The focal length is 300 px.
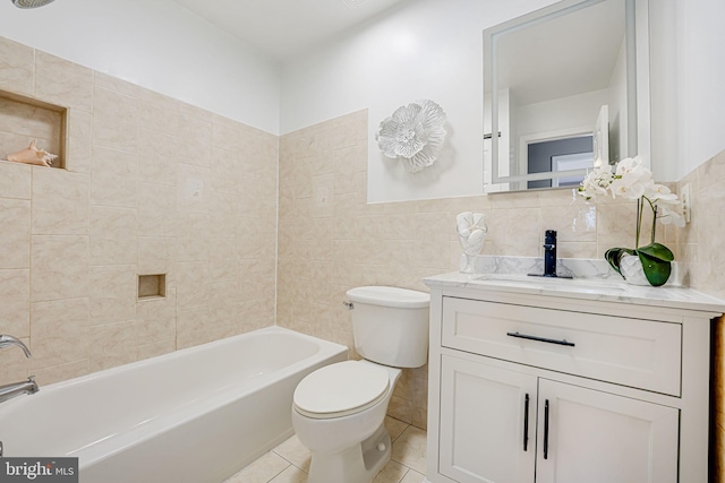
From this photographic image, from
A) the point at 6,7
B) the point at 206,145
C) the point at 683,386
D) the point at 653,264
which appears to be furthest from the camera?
the point at 206,145

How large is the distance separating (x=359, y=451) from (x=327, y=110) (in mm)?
2003

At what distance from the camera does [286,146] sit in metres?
2.35

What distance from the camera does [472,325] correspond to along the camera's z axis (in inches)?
42.8

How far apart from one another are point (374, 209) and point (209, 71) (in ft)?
4.67

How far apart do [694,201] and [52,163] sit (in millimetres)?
2573

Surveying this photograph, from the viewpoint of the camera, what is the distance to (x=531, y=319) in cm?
97

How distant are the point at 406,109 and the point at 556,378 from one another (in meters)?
1.43

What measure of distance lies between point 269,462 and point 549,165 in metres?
1.89

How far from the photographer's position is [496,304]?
103 cm

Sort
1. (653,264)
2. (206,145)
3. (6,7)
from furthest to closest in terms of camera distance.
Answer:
(206,145), (6,7), (653,264)

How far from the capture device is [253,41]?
7.01 ft

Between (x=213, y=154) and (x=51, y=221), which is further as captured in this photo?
(x=213, y=154)

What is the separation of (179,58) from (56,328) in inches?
63.5

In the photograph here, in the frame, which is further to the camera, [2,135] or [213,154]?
[213,154]

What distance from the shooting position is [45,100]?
53.9 inches

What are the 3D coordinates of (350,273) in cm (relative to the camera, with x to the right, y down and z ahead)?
(-8, 21, 195)

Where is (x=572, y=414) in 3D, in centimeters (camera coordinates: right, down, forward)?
(63, 52, 90)

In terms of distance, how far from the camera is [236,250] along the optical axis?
7.02 ft

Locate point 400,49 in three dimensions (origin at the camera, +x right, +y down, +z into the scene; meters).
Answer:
(0.22, -1.13, 1.78)

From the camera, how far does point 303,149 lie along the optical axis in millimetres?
2234

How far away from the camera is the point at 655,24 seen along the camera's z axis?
45.9 inches

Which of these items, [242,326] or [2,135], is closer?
[2,135]
